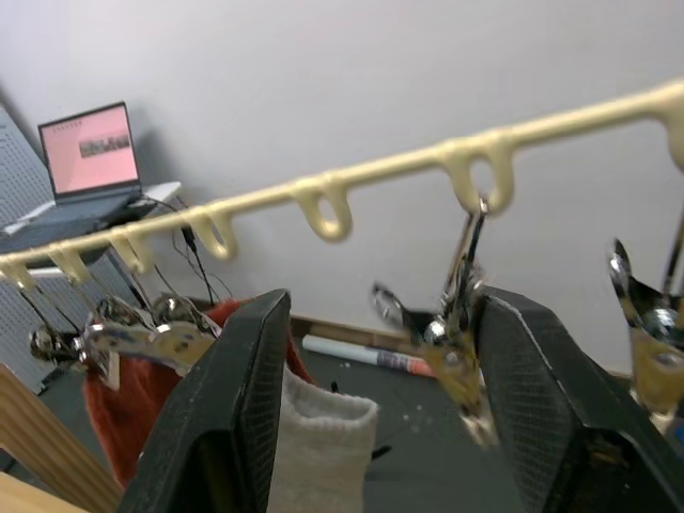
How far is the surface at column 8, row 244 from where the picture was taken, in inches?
39.7
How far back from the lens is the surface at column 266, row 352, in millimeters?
78
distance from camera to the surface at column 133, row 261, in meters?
0.127
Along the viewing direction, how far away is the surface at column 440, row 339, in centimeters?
10.4
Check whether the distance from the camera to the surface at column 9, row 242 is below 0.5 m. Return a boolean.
False
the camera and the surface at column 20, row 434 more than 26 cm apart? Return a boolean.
True
